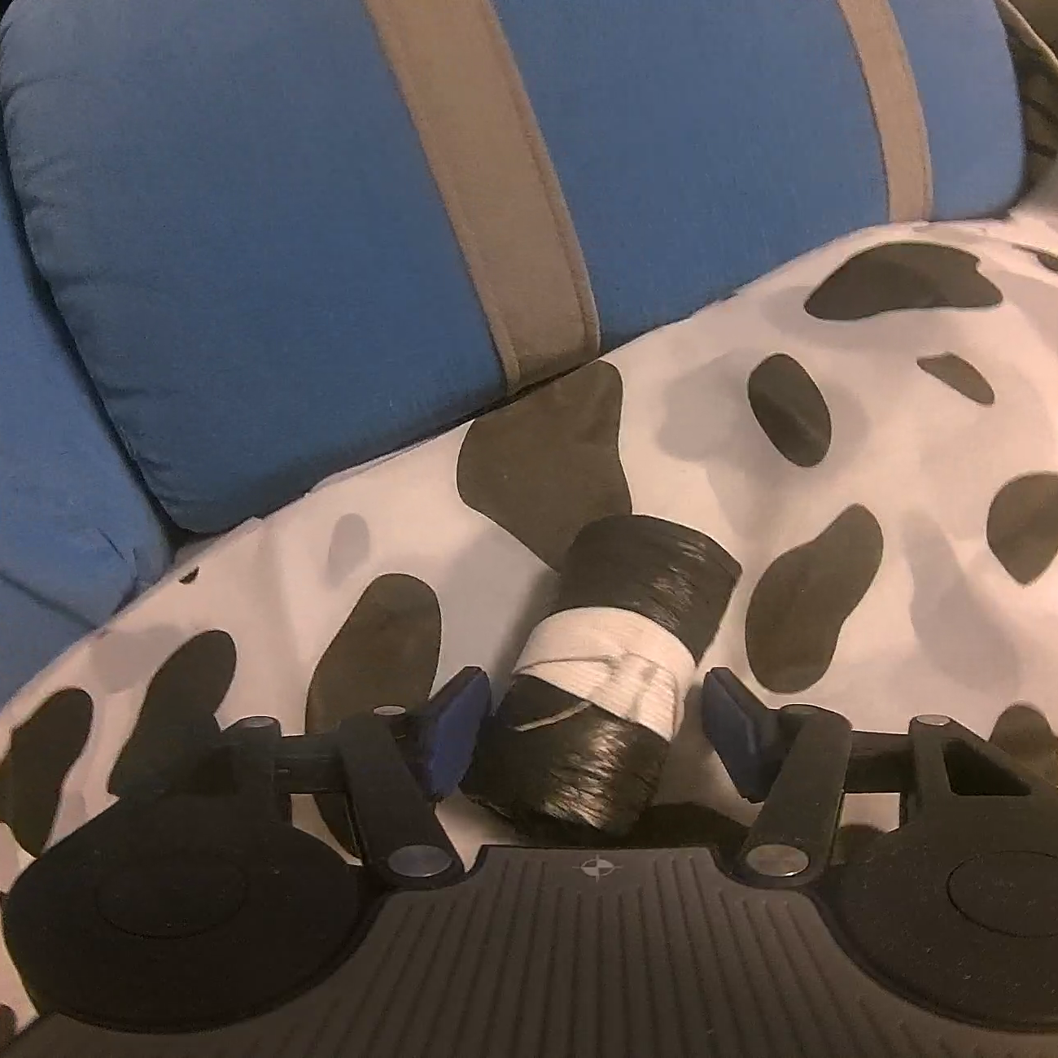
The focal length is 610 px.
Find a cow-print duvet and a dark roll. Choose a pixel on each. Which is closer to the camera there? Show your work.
Cow-print duvet: pixel (965, 453), depth ≈ 18.3 cm
Dark roll: pixel (567, 769), depth ≈ 12.6 cm
Compare the depths: 12.6 < 18.3
Closer: dark roll
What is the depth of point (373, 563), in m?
0.20
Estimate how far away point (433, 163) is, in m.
0.19
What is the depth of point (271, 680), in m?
0.17
